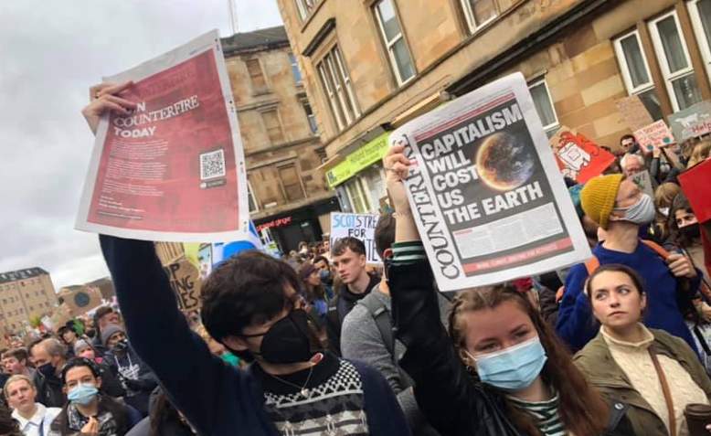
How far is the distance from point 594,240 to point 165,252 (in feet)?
165

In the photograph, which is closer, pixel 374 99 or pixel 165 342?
pixel 165 342

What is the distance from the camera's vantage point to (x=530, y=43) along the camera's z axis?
997 cm

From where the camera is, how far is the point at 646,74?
28.7ft

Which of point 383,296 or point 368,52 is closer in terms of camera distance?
point 383,296

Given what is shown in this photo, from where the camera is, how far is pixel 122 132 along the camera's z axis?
156cm

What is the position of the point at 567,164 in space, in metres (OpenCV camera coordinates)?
(2.59, -0.65, 6.55)

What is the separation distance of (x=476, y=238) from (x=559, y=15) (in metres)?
8.79

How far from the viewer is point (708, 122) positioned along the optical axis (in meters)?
6.33

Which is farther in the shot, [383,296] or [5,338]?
[5,338]

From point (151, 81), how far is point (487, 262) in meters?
1.16

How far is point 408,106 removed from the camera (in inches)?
551

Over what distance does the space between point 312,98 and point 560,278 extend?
1655cm

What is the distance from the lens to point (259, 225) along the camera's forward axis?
32.2m

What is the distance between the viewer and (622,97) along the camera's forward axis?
9062mm

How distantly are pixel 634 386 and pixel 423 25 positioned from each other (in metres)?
11.6

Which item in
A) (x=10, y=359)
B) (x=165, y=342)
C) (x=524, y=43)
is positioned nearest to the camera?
(x=165, y=342)

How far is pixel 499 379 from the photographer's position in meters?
1.81

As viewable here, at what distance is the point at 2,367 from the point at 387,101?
10694 mm

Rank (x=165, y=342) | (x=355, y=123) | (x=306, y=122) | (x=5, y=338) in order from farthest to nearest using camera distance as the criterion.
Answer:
(x=306, y=122) > (x=5, y=338) > (x=355, y=123) > (x=165, y=342)

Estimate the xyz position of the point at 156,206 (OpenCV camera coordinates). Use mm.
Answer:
(-553, -33, 1487)

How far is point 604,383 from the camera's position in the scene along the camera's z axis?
88.6 inches

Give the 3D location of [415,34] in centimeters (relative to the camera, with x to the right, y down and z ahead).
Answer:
(145, -445, 1296)
